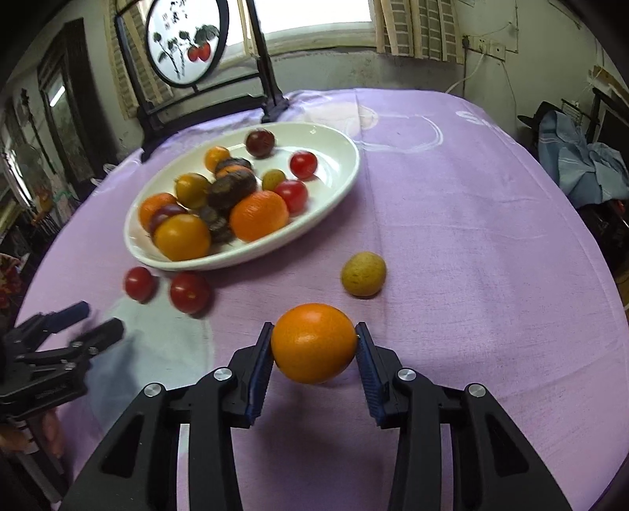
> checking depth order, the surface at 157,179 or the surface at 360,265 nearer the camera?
the surface at 360,265
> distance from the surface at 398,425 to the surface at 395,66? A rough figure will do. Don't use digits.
one hundred fourteen centimetres
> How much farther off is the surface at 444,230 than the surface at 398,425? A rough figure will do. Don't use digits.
eleven centimetres
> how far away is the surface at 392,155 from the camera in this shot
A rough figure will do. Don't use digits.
twenty-five centimetres
